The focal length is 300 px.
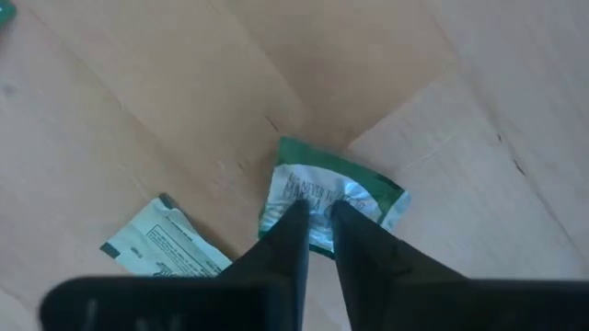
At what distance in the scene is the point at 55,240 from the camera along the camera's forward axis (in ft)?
0.37

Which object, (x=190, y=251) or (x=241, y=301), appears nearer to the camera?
(x=241, y=301)

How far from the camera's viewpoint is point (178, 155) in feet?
0.33

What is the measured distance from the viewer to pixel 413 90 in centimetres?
9.3

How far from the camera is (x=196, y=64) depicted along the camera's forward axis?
93 millimetres

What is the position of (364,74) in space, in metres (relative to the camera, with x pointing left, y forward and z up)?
(-0.022, 0.092, 0.028)

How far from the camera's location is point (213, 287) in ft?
0.11

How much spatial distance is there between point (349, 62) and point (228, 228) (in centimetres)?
7.0

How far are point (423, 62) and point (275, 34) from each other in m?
0.05

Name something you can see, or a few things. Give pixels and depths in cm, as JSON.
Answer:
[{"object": "green sachet", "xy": [336, 198], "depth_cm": 10.0}]

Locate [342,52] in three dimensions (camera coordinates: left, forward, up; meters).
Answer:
(-0.015, 0.090, 0.034)

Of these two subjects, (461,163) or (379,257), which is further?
(461,163)

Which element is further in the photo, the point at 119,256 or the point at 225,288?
the point at 119,256

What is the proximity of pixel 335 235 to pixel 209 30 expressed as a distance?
7.6 cm

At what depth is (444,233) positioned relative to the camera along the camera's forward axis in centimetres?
10.6

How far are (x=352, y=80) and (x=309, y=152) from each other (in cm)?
2.6

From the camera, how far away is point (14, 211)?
109 mm

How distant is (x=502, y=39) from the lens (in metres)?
0.09
